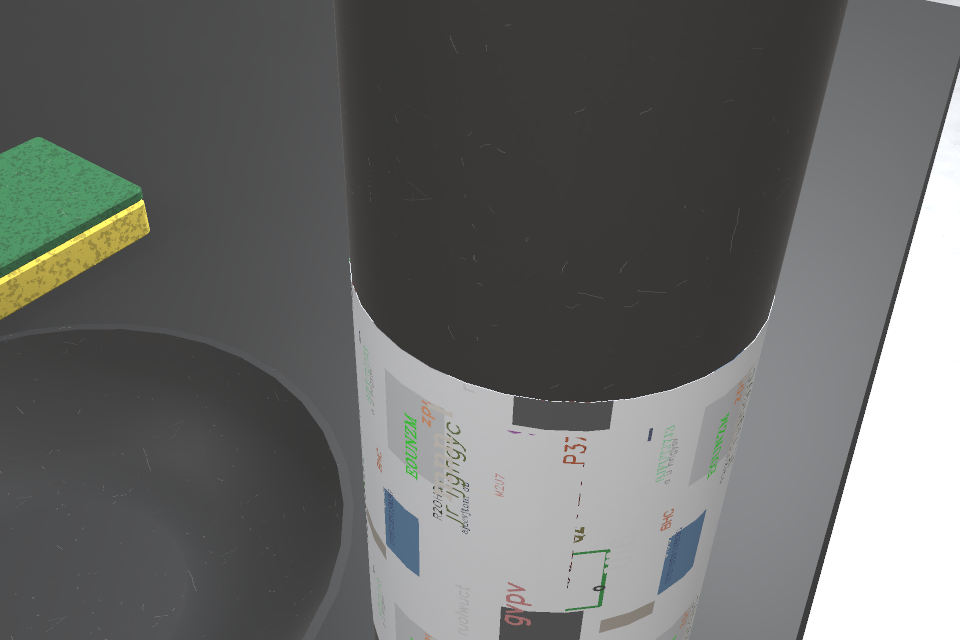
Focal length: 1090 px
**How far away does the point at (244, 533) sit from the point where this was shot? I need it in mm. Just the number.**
354

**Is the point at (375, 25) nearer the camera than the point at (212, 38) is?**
Yes

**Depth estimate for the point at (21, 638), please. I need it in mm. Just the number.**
327

